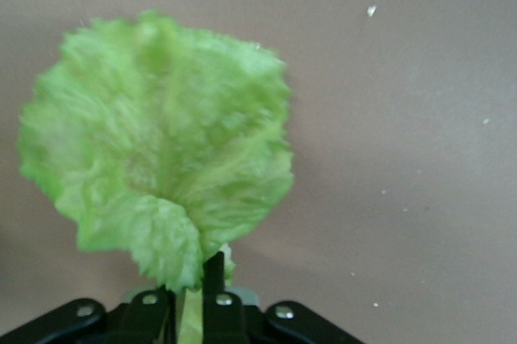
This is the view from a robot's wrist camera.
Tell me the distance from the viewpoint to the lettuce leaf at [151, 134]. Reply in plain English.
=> From the viewpoint of this photo, the lettuce leaf at [151, 134] is 142 millimeters away.
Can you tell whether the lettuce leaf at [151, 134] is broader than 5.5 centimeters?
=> yes
